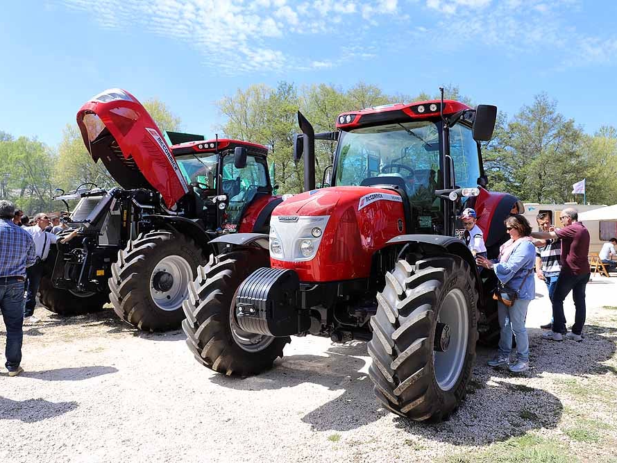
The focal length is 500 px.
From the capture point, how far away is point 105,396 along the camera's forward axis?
4440 mm

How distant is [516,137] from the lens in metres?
35.2

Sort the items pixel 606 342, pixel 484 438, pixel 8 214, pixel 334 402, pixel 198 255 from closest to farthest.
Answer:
pixel 484 438 → pixel 334 402 → pixel 8 214 → pixel 606 342 → pixel 198 255

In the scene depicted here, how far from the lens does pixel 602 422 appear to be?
12.5 ft

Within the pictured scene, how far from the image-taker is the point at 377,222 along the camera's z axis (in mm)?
4476

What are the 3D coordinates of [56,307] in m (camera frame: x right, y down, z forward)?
(-4.11, 1.23, 8.18)

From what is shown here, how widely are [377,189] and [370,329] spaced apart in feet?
4.20

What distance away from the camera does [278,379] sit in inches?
192

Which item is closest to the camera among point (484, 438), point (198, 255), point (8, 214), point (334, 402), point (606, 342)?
point (484, 438)

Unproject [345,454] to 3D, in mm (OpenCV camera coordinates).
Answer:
(248, 1474, 3303)

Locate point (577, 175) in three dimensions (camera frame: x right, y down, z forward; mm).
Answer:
(18002, -3722, 33331)

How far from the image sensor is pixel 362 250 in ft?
14.3

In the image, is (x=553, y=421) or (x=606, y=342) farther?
(x=606, y=342)

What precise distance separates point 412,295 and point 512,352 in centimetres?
287

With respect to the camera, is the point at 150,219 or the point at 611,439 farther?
the point at 150,219

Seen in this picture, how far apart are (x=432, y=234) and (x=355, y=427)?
7.09 ft

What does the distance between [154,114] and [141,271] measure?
34.5 metres

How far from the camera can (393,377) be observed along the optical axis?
3.47 metres

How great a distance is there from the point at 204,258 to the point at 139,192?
1456 millimetres

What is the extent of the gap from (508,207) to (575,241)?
3.78ft

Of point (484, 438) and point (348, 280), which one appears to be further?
point (348, 280)

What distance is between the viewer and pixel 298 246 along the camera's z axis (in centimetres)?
417

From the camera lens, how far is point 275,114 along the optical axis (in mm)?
33111
